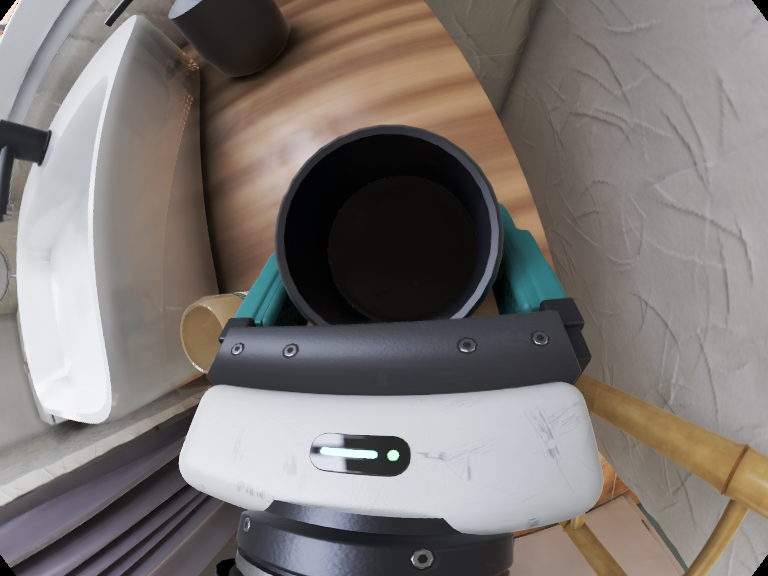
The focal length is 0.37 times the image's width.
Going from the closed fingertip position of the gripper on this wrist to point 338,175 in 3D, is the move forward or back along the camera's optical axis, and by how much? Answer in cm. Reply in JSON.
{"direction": "back", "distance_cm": 3.6}

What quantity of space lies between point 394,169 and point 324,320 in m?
0.086

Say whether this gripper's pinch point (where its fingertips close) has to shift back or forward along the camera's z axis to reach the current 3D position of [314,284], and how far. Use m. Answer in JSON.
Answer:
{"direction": "back", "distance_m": 0.033}

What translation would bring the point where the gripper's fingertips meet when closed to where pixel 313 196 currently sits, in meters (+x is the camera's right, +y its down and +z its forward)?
(-0.038, -0.008, -0.041)

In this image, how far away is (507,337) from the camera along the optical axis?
60 mm

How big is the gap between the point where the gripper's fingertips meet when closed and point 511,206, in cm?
9.0

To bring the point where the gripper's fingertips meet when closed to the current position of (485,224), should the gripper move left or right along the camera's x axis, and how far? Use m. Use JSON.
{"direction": "right", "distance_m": 0.029}

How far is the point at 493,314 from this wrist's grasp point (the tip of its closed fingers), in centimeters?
9.0

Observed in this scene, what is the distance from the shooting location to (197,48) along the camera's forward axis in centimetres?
14.7

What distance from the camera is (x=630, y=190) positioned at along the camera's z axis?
1.048 ft

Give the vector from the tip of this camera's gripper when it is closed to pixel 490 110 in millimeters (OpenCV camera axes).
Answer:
(73, -107, 26)

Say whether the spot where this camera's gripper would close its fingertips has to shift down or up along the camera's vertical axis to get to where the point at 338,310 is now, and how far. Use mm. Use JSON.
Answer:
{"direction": "down", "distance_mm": 40}

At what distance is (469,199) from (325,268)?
8.0cm

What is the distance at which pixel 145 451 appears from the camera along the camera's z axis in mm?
736

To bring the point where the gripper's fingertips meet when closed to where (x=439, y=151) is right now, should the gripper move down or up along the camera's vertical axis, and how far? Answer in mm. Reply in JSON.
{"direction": "up", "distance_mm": 18}

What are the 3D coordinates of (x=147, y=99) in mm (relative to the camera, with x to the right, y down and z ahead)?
(-193, -154, 134)

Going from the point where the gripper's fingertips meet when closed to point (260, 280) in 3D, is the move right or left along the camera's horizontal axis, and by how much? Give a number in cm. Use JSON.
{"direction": "left", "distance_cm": 6.2}

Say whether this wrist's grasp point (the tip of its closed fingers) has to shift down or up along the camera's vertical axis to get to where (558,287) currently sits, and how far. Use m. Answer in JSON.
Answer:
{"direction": "down", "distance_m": 0.030}

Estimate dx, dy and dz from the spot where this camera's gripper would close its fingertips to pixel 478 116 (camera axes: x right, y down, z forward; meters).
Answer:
(0.063, -0.100, 0.028)

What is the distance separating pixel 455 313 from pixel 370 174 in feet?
0.281
